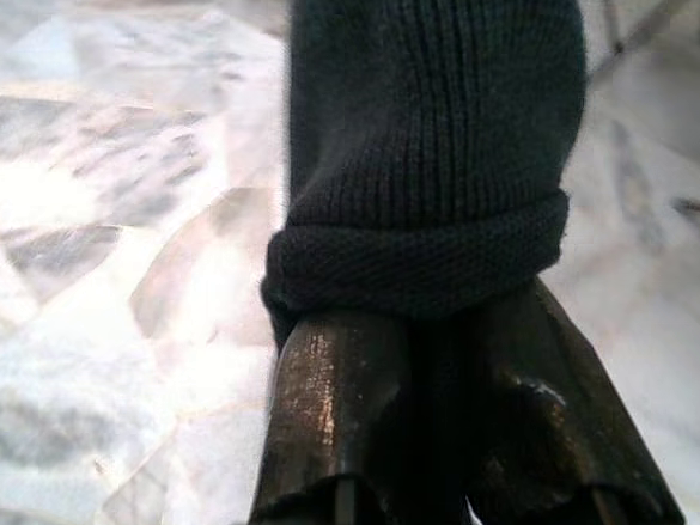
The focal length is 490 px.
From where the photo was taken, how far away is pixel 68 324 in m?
0.800

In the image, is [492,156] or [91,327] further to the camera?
[91,327]

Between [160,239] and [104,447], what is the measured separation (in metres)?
0.359

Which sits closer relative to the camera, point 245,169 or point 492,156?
point 492,156

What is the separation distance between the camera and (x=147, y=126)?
992 mm

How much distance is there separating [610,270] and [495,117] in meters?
0.943

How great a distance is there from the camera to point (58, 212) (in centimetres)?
89.1

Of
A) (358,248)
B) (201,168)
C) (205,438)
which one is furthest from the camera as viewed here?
(201,168)

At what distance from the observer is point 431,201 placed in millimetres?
61

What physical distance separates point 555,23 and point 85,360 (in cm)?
86.6

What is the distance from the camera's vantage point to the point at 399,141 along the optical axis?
0.062 metres

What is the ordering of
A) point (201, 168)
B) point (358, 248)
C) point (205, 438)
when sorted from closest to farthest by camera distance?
point (358, 248), point (205, 438), point (201, 168)

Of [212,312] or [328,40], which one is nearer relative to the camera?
[328,40]

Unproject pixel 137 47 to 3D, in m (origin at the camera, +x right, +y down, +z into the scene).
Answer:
(-0.489, -0.494, 1.089)

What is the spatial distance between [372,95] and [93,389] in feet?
2.725

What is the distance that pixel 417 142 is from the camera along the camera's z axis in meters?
0.061

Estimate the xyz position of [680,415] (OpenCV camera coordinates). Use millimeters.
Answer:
(535, 248, 785)

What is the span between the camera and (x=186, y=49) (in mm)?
1095

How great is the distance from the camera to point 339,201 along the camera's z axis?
0.063m

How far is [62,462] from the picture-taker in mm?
705

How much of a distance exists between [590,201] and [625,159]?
153 mm

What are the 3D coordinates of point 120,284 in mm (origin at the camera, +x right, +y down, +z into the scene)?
(-402, 38, 836)

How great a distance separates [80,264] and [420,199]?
0.928 meters
